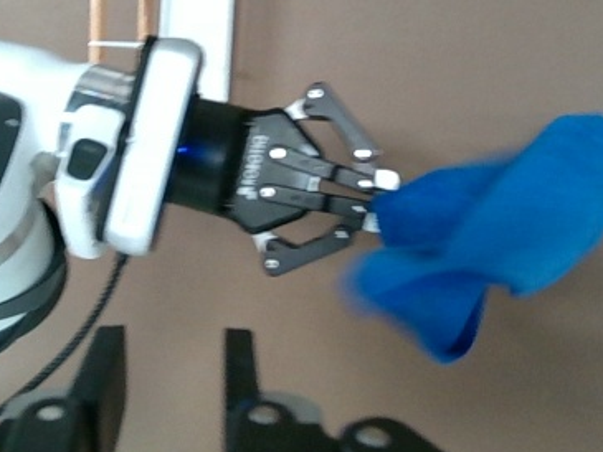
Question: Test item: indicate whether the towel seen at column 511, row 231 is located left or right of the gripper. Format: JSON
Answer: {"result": "right"}

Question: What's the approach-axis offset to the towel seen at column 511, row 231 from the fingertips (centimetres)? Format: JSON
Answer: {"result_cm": 22.4}

